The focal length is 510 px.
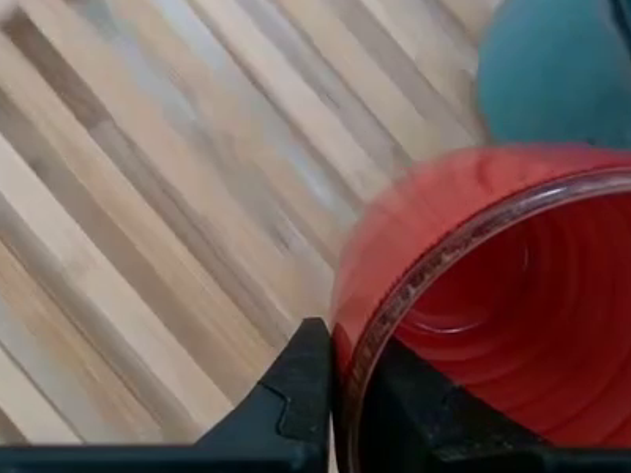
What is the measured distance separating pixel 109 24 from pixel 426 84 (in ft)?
0.440

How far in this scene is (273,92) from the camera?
0.214m

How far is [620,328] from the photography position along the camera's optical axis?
0.135m

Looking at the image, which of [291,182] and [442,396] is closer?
[442,396]

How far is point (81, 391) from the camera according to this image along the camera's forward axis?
199 millimetres

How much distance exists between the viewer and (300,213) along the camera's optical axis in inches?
8.33

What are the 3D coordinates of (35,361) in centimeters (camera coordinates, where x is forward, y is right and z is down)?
(20.0, -11.4, 5.1)

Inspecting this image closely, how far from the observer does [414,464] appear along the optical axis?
61mm

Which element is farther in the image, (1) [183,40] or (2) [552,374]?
(1) [183,40]

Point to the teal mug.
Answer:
(573, 63)

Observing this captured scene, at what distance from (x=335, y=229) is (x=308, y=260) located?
0.056 ft

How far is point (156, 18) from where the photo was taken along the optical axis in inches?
8.31

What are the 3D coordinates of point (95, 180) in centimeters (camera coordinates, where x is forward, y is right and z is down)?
(20.2, -8.9, -2.2)

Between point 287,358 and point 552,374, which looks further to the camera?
point 552,374

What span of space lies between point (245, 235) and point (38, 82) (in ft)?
0.338

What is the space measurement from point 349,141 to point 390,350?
0.143 meters

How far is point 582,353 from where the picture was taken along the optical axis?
13.9 cm

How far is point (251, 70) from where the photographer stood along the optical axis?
0.214 m
